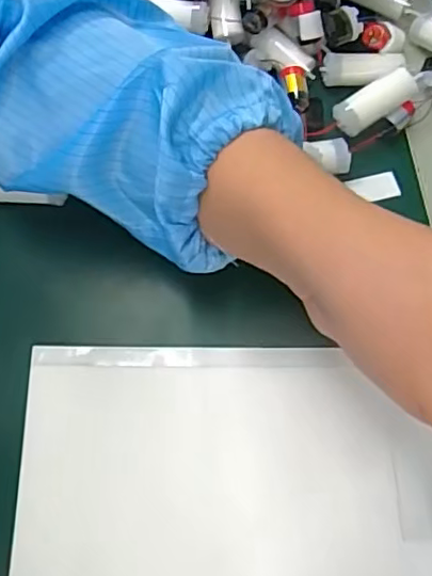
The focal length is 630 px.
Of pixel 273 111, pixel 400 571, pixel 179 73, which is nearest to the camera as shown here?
pixel 179 73

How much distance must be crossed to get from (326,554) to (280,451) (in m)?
0.046

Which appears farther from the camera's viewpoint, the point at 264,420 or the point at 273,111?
the point at 264,420

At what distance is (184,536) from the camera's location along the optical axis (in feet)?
1.094

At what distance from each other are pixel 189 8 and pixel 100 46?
101 millimetres

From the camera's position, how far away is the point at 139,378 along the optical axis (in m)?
0.342

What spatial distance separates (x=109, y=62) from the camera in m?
0.271

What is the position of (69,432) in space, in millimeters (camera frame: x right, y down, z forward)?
(-74, 67, 340)

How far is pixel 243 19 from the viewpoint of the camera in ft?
1.159

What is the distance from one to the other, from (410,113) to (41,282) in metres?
0.240

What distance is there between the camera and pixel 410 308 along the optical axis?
8.55 inches

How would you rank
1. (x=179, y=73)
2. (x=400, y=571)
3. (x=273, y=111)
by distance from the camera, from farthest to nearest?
(x=400, y=571), (x=273, y=111), (x=179, y=73)

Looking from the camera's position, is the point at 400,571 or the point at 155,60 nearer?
the point at 155,60

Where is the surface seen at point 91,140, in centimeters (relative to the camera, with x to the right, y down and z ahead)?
(-5.4, -6.5, 26.2)

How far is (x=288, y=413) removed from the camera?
0.340m

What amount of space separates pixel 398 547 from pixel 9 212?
25.8cm

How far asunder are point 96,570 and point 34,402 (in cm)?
7.9

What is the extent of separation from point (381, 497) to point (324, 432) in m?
0.036

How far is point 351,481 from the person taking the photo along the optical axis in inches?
13.14

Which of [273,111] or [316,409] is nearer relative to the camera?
[273,111]

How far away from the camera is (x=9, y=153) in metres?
0.290

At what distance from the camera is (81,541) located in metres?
0.332

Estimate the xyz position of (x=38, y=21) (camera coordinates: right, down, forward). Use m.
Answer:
(-0.082, -0.122, 0.265)
